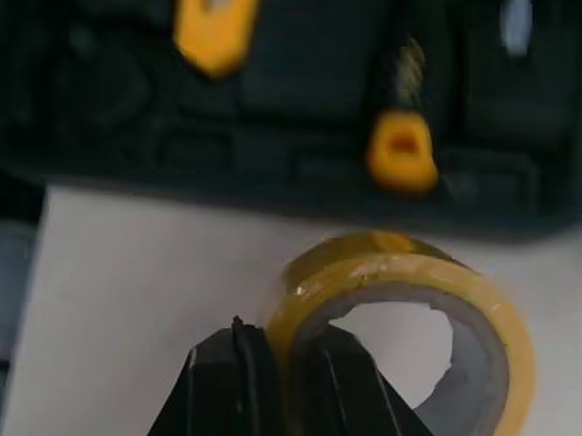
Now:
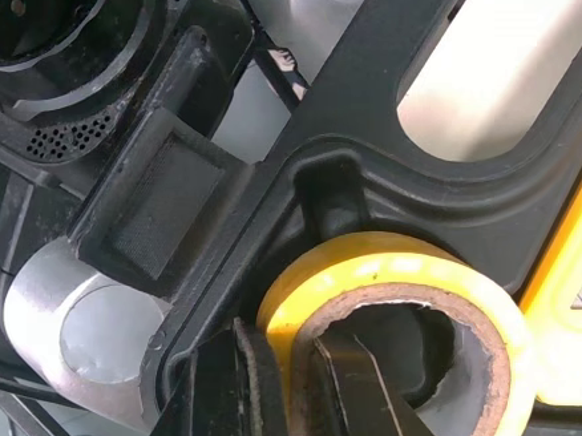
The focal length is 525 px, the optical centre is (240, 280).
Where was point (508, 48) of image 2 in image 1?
out of view
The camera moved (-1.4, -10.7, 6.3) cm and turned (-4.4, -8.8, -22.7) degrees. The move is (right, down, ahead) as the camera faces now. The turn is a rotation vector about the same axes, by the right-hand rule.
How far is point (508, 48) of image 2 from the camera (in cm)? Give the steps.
In image 1: out of view, so can't triangulate
Estimated depth: about 11.5 cm
